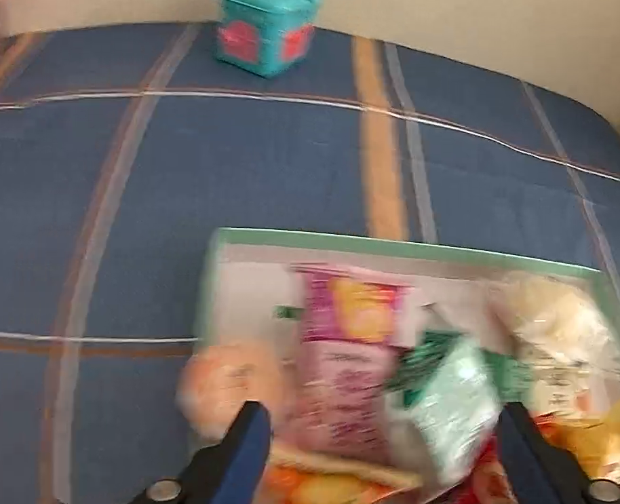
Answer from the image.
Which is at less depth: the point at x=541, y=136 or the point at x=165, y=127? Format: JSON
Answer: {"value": "point at x=165, y=127"}
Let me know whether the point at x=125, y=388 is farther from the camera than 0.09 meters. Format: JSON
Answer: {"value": true}
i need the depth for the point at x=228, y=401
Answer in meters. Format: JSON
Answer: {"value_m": 0.169}
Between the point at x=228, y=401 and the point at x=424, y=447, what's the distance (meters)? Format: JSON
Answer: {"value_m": 0.084}
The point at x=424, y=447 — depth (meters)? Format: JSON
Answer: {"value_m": 0.146}
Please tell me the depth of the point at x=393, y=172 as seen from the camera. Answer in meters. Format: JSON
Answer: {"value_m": 0.312}
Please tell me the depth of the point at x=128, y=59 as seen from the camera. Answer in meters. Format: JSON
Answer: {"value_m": 0.348}
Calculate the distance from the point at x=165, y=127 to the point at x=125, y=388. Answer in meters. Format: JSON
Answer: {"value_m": 0.194}
